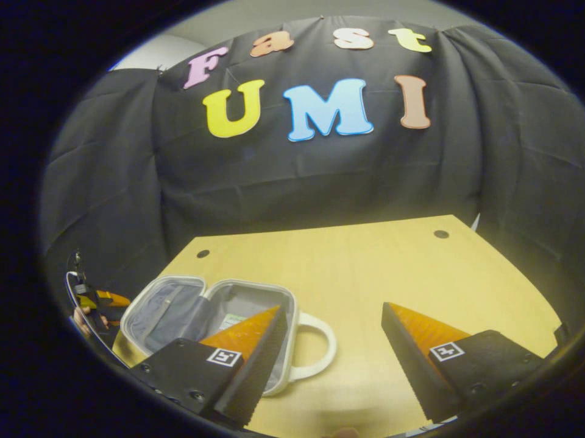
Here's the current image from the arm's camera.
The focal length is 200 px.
Input: How much distance separates the camera from point column 237, row 221?
Output: ~87.0 centimeters.
Input: Camera distance of point column 385, row 100?
Output: ~56.6 centimeters.
Input: Is it point column 482, row 178 or point column 169, row 236 that's closer to the camera?
Output: Point column 482, row 178.
Input: Estimate the camera's range to point column 292, row 222.
Output: ~82.3 centimeters.
Input: How much more distant than point column 379, row 345 is point column 376, row 93?
Output: ~32.6 centimeters.
